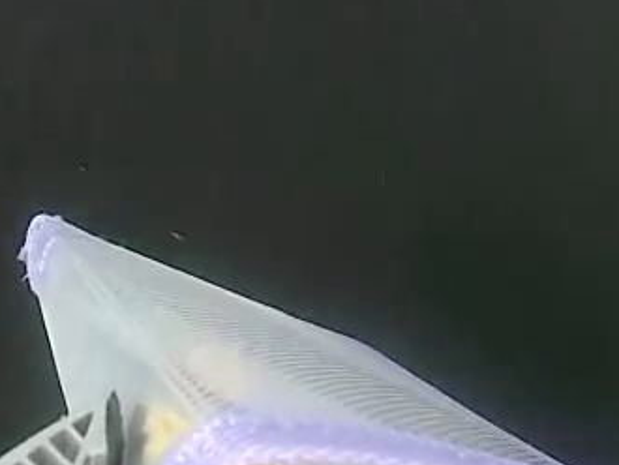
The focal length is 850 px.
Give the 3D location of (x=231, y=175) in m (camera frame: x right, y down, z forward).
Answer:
(-0.032, -0.023, 0.347)

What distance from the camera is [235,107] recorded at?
353 mm

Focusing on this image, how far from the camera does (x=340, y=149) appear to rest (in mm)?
363

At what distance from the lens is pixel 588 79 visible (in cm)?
40.6

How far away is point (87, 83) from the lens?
1.100 ft

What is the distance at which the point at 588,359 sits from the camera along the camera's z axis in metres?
0.379

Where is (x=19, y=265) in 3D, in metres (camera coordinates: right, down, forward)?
(-0.110, 0.012, 0.313)

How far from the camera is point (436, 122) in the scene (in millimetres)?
379

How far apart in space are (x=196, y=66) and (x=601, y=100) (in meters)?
0.186

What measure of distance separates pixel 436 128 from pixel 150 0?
0.435ft

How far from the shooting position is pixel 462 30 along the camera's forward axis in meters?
0.392

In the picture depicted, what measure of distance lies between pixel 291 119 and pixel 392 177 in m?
0.050

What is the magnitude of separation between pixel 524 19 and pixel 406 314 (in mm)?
148

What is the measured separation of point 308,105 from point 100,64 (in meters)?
0.088

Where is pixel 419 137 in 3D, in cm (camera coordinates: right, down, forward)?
(4.7, -4.0, 37.6)

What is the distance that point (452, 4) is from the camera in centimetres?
39.3

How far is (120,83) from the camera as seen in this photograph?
340 mm

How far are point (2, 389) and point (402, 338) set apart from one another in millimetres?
161
